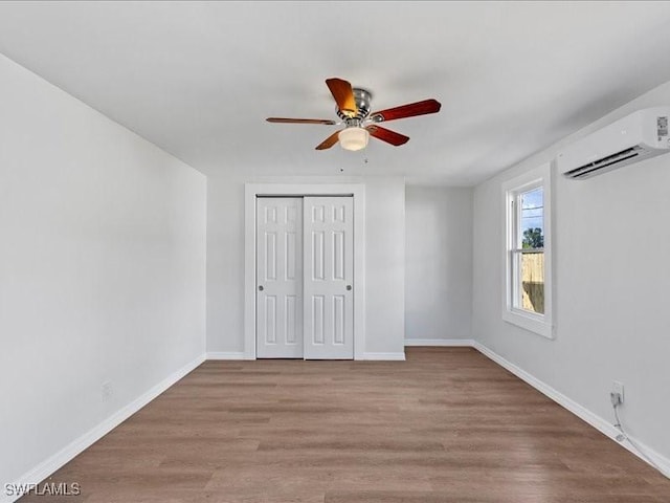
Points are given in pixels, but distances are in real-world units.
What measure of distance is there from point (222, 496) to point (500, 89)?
281 cm

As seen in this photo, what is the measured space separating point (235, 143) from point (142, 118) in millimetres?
791

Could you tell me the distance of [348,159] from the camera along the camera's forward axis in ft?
12.9

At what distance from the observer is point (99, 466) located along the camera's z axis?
228cm

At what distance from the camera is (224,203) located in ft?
15.4

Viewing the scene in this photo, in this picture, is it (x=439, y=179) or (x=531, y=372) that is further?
(x=439, y=179)

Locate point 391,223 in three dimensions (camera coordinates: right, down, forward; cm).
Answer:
(70, -35, 468)

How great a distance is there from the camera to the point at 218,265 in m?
4.68

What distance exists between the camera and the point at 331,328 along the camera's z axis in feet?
15.4

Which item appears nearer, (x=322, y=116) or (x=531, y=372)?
(x=322, y=116)

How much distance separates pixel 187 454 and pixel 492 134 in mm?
3299

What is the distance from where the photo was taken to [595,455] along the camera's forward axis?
2.41 metres

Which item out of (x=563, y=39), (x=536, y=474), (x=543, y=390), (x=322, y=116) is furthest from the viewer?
(x=543, y=390)

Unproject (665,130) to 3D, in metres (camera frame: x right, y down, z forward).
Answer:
(1.87, -0.68, 2.11)

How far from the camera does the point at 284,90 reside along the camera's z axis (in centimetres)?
229

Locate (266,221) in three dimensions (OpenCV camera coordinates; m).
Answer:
(-0.87, -0.38, 4.72)

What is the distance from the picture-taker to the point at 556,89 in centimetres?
227

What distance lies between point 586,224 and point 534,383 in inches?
65.7

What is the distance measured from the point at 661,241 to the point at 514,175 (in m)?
2.07

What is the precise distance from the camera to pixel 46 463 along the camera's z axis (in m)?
2.16

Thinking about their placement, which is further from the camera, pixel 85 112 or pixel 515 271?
pixel 515 271

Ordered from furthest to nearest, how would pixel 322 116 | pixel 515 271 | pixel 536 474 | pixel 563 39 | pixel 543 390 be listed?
pixel 515 271 → pixel 543 390 → pixel 322 116 → pixel 536 474 → pixel 563 39

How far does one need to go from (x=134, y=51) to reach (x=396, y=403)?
3112mm
